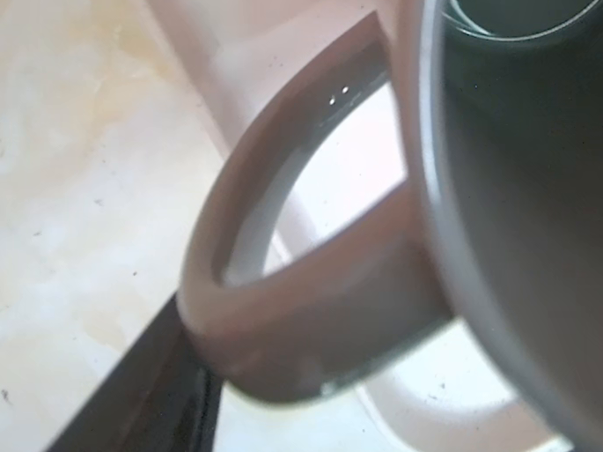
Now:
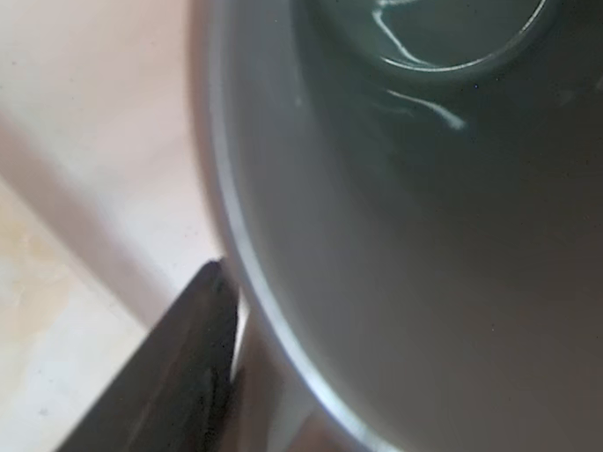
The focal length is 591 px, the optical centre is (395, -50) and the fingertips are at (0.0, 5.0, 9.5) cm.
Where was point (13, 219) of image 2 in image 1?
[111, 10]
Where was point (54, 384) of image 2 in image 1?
[114, 178]
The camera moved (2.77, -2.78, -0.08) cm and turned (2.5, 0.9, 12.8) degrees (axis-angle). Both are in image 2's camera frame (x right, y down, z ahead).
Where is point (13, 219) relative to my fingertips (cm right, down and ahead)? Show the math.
Same point in image 1: (111, 10)
Lens distortion: small, but non-square pixels can throw off triangulation
Estimated depth ≈ 15.2 cm
Right of the camera ≈ -9.8 cm
Down from the camera ≈ 6.5 cm
Offset = (right, down, depth) − fingertips = (-9.8, 6.5, 15.2) − (0.0, 5.0, 9.5) = (-9.8, 1.5, 5.7) cm
Between the fingers? no
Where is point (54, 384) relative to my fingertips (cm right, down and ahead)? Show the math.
Same point in image 1: (114, 178)
Lens distortion: small, but non-square pixels can throw off triangulation
Estimated depth ≈ 15.7 cm
Right of the camera ≈ -9.1 cm
Down from the camera ≈ 10.8 cm
Offset = (right, down, depth) − fingertips = (-9.1, 10.8, 15.7) − (0.0, 5.0, 9.5) = (-9.1, 5.8, 6.2) cm
Between the fingers? no
